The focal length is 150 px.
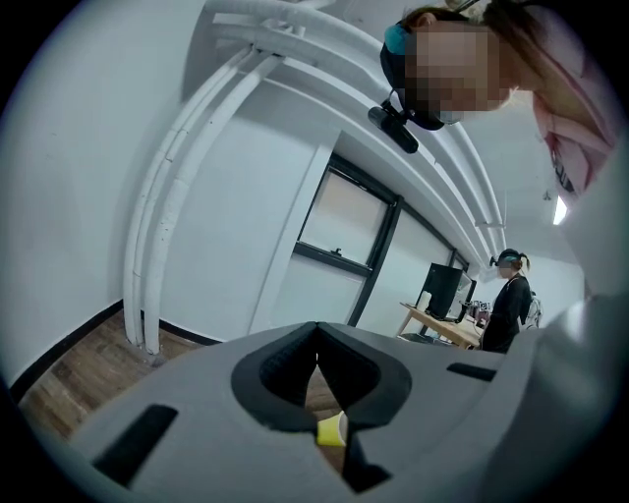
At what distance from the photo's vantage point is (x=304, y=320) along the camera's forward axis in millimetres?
1348

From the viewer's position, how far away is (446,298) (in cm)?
102.8

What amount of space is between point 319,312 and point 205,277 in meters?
1.042

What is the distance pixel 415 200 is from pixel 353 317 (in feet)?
4.666

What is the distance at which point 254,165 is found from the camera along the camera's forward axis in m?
0.765

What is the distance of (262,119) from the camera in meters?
0.726

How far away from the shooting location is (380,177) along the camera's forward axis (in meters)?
1.278

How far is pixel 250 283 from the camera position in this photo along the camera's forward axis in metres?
0.857

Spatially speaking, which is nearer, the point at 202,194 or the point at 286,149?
the point at 202,194

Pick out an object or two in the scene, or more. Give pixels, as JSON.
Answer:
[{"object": "yellow cup", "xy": [332, 430]}]

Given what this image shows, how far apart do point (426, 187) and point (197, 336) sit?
232.4 cm

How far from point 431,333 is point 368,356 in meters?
3.114

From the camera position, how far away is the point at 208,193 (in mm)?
708

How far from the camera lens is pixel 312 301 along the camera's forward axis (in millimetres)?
1343

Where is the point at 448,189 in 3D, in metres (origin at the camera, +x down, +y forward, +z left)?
(-0.650, 1.199, -1.428)

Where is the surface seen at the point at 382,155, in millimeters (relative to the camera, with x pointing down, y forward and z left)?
(-759, 1015, -546)

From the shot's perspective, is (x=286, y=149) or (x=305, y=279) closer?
(x=286, y=149)

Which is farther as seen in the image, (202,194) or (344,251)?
(344,251)
